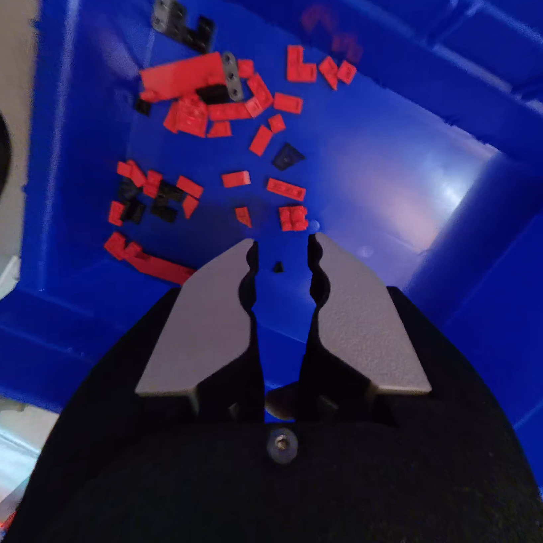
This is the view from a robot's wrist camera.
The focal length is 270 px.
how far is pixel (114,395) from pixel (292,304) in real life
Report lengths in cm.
15.5

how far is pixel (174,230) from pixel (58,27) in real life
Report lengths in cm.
11.2

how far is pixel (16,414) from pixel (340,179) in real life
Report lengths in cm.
37.4

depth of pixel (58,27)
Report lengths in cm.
11.3

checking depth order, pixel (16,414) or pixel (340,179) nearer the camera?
pixel (340,179)

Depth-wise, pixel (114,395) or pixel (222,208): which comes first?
pixel (114,395)

